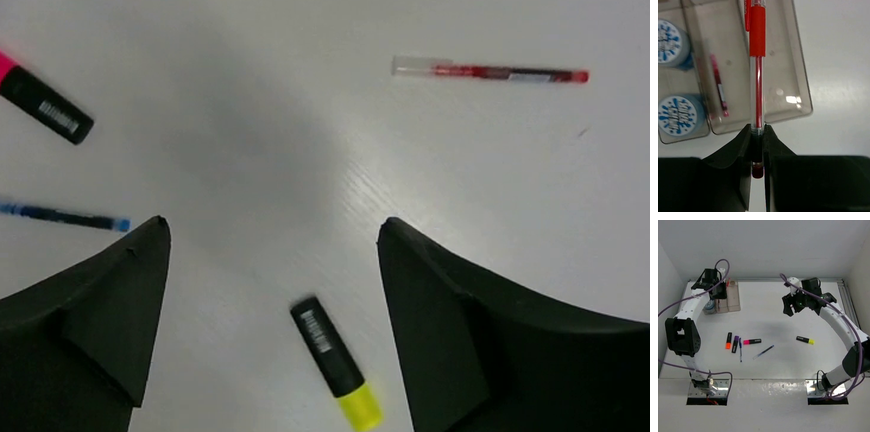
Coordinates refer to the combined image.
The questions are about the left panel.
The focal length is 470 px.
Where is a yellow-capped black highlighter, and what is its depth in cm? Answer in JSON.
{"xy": [337, 365], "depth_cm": 34.8}
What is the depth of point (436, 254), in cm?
10.8
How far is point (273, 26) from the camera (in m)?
0.357
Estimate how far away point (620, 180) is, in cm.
34.8
